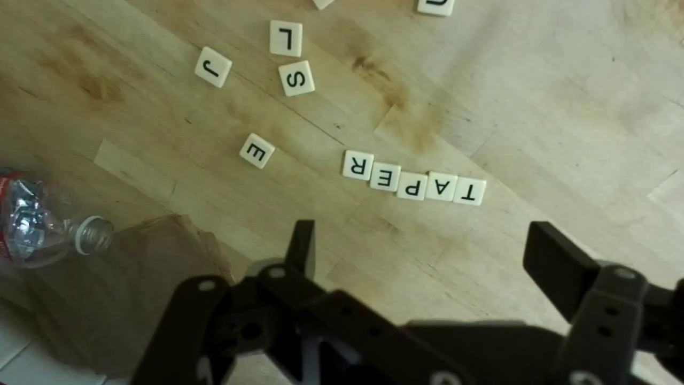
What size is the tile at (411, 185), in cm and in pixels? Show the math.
True size ~ 1.9 cm
Edges: (398, 183), (425, 188)
Size in pixels = sqrt((425 - 398)**2 + (188 - 183)**2) = 27 px
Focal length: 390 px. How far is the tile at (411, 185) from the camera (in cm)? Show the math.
Depth = focal length * true size / size in pixels = 390 * 1.9 / 27 = 27.4 cm
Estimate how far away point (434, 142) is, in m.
0.252
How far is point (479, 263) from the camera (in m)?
0.286
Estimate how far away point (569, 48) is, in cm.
22.0
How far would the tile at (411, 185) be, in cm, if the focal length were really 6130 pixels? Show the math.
Depth = focal length * true size / size in pixels = 6130 * 1.9 / 27 = 431.4 cm
